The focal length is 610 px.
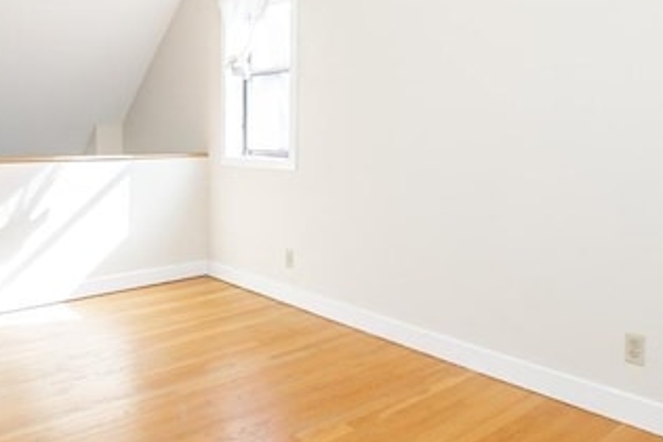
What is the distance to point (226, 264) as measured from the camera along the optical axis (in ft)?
14.6

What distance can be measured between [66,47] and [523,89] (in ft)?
12.3

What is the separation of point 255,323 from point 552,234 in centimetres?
174

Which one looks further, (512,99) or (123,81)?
(123,81)

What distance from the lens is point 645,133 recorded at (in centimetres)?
221

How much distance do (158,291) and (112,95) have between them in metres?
2.25

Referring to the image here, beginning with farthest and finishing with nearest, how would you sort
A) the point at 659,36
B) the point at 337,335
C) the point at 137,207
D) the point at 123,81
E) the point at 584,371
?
the point at 123,81, the point at 137,207, the point at 337,335, the point at 584,371, the point at 659,36

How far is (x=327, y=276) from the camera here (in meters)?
3.60

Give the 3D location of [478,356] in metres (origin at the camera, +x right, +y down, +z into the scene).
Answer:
(0.66, 0.60, 2.85)

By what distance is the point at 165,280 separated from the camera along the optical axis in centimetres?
438

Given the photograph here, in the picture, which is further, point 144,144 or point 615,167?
point 144,144

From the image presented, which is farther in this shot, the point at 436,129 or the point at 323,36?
the point at 323,36

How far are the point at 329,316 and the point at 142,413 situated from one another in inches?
54.0

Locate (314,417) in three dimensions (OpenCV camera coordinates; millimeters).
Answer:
(-66, 736, 2412)

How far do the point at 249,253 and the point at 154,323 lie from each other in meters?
0.89

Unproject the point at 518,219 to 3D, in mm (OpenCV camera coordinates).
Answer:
(798, -15, 2630)

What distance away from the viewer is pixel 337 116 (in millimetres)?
3404

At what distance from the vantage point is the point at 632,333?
7.74 feet

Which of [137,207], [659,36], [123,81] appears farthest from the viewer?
[123,81]

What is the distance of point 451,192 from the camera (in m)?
2.87

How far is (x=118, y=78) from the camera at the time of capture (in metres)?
5.30

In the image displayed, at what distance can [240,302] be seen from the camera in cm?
394

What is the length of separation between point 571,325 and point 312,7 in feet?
7.22
